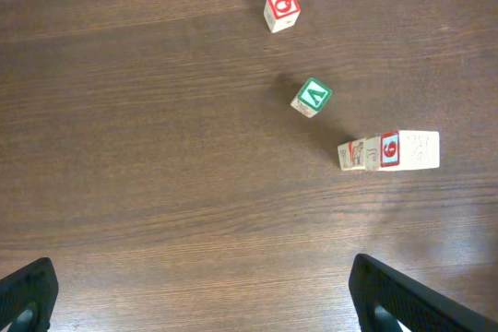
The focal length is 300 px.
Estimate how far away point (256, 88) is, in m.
0.37
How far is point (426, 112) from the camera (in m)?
0.35
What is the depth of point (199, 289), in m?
0.36
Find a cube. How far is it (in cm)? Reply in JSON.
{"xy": [279, 17], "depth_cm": 34.1}
